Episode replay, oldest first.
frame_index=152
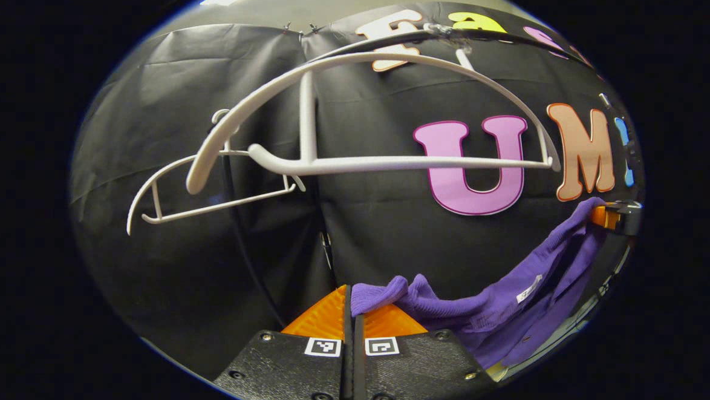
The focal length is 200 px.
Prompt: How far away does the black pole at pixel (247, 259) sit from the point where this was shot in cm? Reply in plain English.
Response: Roughly 26.3 cm from the viewpoint.

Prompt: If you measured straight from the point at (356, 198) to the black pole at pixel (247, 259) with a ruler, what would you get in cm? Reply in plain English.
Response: 36.6 cm

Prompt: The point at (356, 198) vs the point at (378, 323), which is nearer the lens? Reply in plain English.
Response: The point at (378, 323), it seems.

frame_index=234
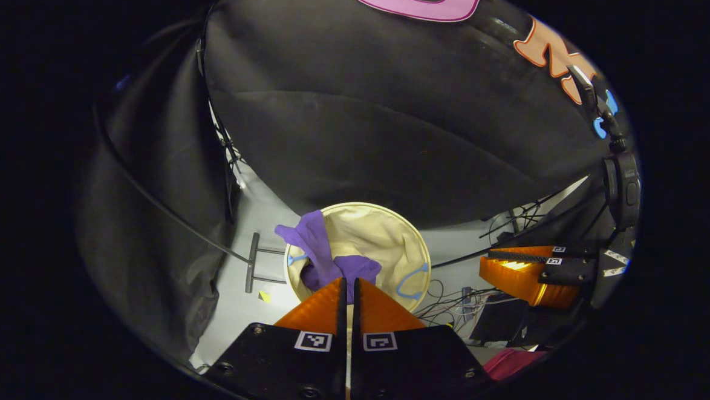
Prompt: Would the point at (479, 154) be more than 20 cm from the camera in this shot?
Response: yes

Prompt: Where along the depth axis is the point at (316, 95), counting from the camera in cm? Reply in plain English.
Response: 29.6 cm or so.

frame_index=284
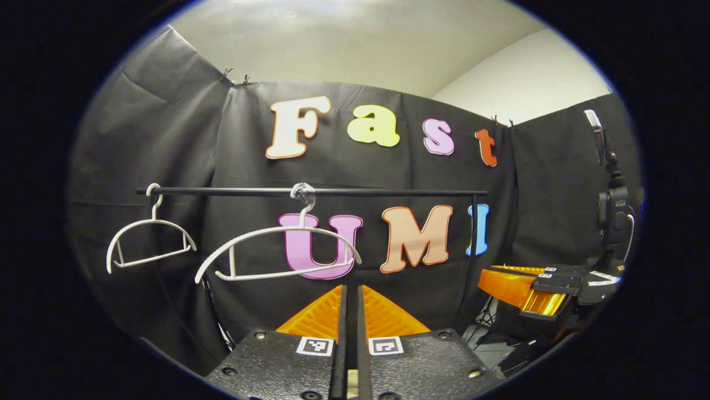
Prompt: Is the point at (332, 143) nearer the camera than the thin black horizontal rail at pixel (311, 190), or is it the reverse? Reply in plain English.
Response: It looks like the thin black horizontal rail at pixel (311, 190) is nearer.

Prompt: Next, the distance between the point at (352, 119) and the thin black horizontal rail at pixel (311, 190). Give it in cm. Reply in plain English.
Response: It comes to 57.3 cm.

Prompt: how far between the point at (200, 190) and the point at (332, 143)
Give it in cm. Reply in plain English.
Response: Straight line: 54.2 cm.

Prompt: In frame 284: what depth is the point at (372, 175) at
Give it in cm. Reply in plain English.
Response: Its depth is about 71.9 cm.

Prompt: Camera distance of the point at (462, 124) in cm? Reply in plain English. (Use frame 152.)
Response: 39.2 cm, roughly.

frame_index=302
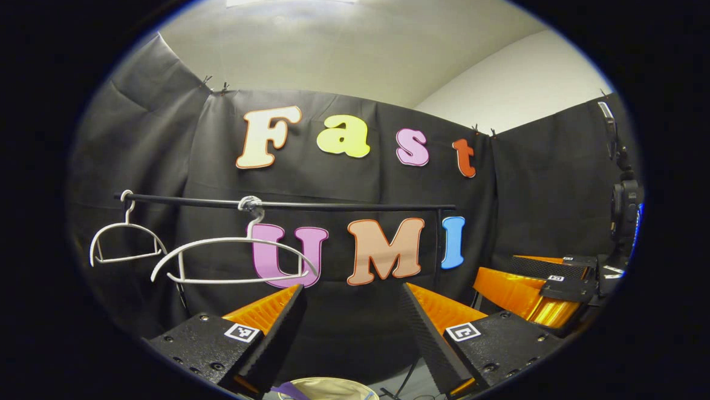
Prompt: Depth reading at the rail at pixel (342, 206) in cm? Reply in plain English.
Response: 36.9 cm from the camera.

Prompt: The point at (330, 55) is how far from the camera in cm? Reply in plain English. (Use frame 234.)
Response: The point at (330, 55) sits about 22.3 cm away.

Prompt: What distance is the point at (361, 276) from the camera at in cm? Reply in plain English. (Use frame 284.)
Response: Estimated at 65.5 cm.

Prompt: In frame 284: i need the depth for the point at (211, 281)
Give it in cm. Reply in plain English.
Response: About 51.9 cm from the camera.

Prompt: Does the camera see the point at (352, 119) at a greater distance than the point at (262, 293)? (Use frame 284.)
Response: yes

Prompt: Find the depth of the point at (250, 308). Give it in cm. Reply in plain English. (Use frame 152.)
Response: It's 34.6 cm away.

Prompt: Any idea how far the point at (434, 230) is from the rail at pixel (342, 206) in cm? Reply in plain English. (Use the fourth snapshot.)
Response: About 56.8 cm, straight-line.

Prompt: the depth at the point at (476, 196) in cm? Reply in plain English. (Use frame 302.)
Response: The camera is 81.4 cm from the point at (476, 196).

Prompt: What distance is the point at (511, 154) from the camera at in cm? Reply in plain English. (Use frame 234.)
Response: 39.0 cm, roughly.

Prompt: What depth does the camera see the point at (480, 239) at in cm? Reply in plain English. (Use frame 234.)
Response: It's roughly 101.7 cm from the lens.

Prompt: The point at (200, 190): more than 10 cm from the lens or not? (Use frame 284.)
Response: yes

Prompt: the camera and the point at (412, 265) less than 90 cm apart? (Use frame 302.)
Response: yes

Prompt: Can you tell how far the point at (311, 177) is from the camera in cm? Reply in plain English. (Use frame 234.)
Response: Close to 51.6 cm.

